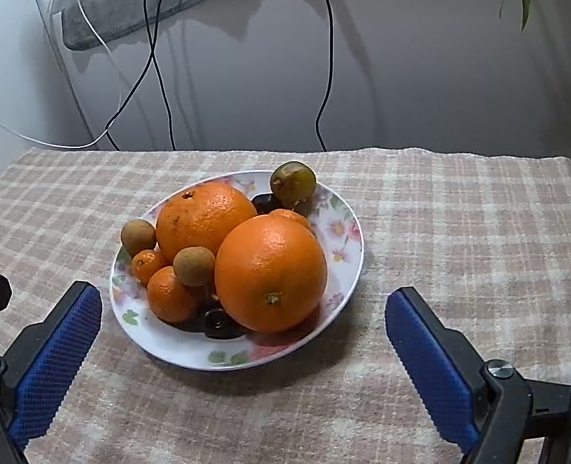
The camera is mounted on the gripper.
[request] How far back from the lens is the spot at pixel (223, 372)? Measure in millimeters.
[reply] 219
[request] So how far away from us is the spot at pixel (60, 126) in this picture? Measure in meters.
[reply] 0.587
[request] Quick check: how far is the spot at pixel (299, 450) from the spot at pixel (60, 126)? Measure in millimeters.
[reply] 663
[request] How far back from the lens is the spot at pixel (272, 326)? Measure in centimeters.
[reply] 19.1
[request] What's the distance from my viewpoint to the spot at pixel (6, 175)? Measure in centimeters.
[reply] 45.3
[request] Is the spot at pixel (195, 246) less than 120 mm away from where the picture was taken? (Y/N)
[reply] N
